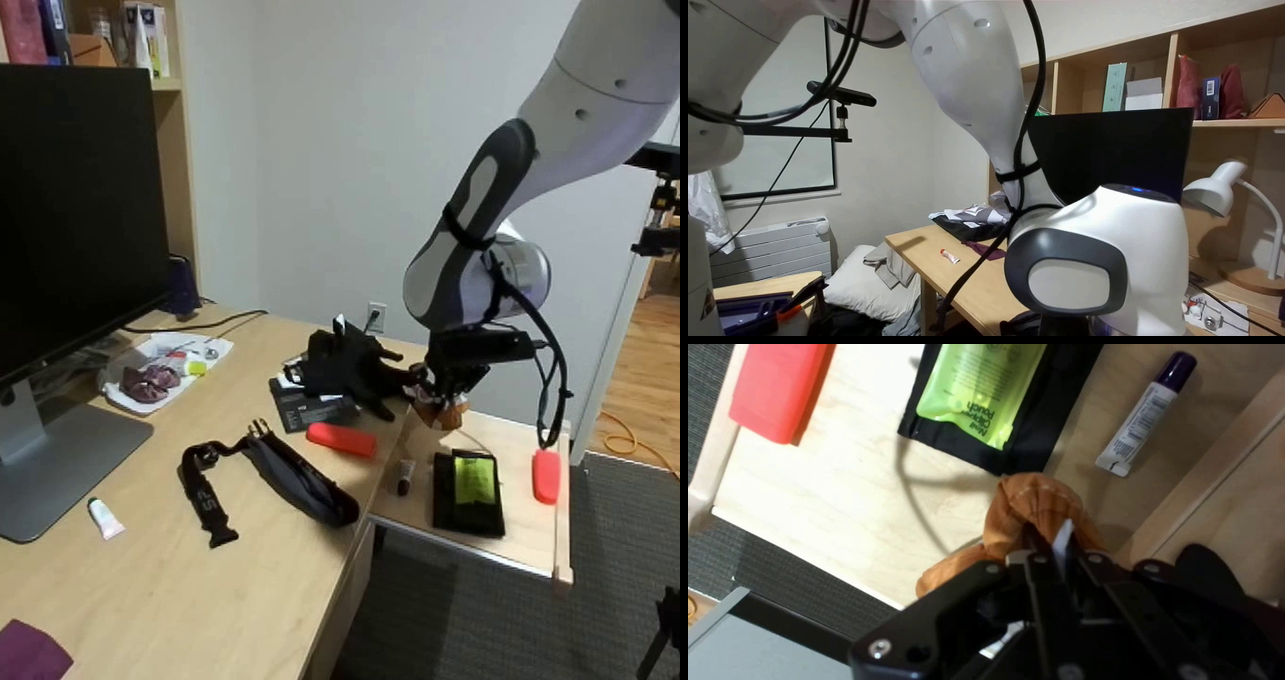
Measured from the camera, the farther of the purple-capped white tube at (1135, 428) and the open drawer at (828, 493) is the open drawer.
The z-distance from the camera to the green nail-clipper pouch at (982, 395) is 8.3 inches.
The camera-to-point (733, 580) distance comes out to 43.7 inches.
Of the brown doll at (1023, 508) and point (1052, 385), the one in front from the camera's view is the brown doll at (1023, 508).
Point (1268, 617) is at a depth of 3.8 inches.
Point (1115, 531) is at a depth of 10.6 inches.
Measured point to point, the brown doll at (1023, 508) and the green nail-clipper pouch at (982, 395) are 3.5 inches apart.
